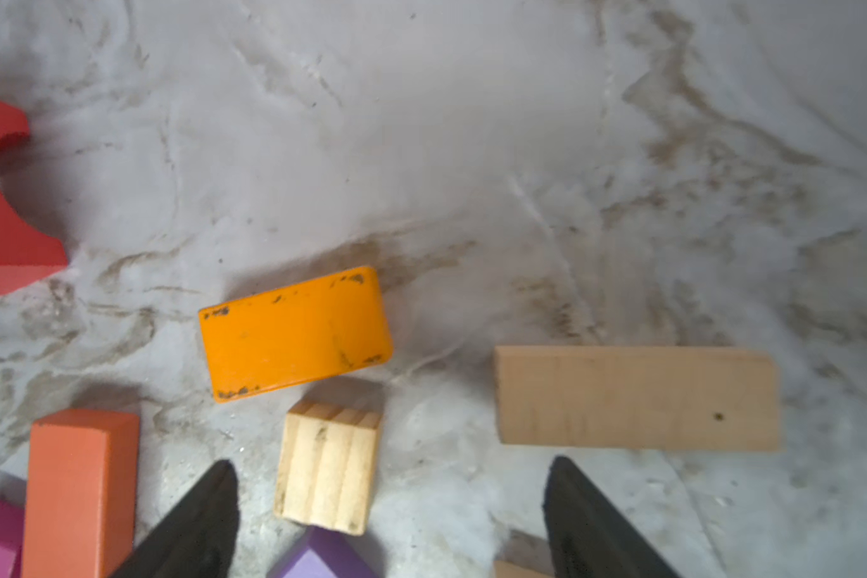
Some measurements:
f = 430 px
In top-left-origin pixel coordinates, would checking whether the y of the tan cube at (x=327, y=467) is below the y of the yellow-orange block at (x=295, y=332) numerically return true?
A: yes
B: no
B
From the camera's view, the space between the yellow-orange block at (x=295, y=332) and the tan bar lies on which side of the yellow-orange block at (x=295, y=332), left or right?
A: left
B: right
B
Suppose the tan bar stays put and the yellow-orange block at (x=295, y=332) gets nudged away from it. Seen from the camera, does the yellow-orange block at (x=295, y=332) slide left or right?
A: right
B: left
B
